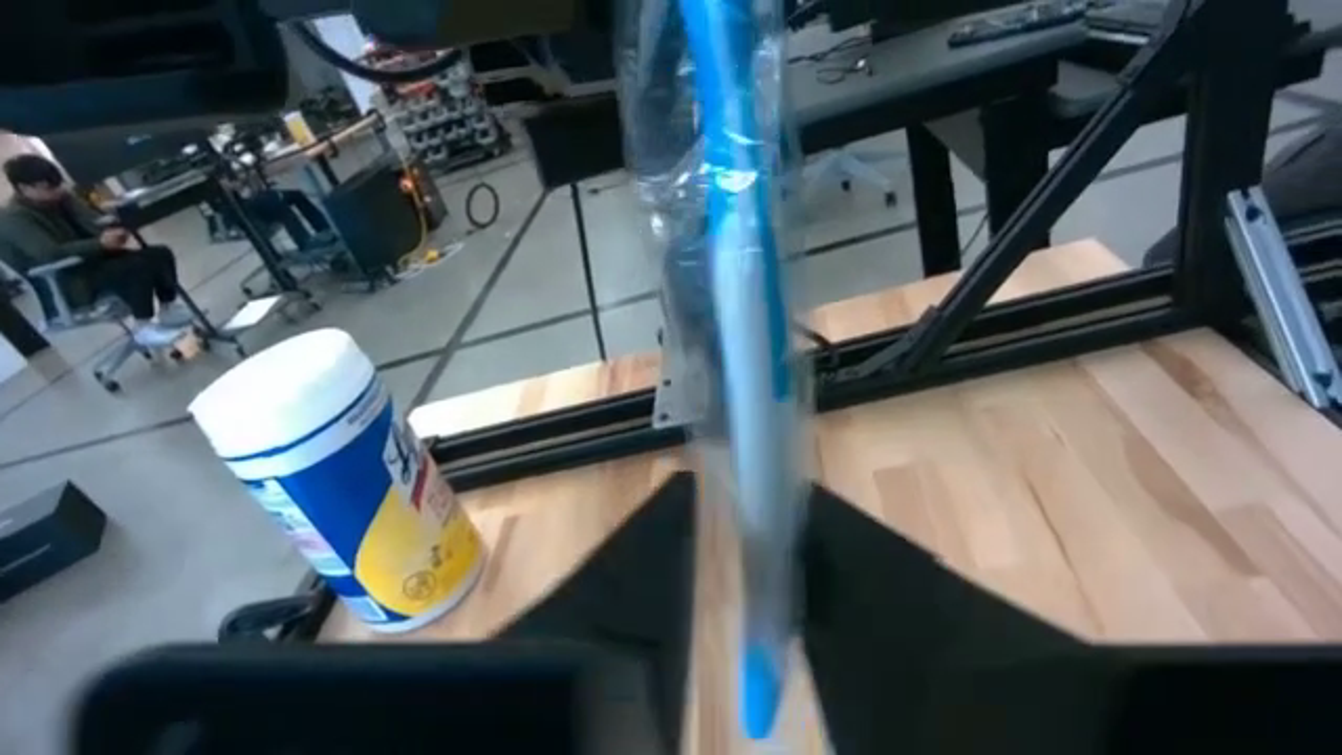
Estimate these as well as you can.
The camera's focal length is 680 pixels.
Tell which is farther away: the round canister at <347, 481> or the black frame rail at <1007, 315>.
Ranking the round canister at <347, 481> and the black frame rail at <1007, 315> by depth, the farther comes out as the black frame rail.
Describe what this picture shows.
A gripper holds a blue and white item in clear plastic packaging above a wooden tabletop with a wipes-style canister and black metal framing, while a person sits in the workspace behind.
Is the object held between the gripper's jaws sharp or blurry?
Blurry
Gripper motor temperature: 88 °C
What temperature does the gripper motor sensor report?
88 °C
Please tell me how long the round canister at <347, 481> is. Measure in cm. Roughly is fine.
The overall length of the round canister at <347, 481> works out to 23 centimetres.
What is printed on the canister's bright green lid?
The lid is white, not green.
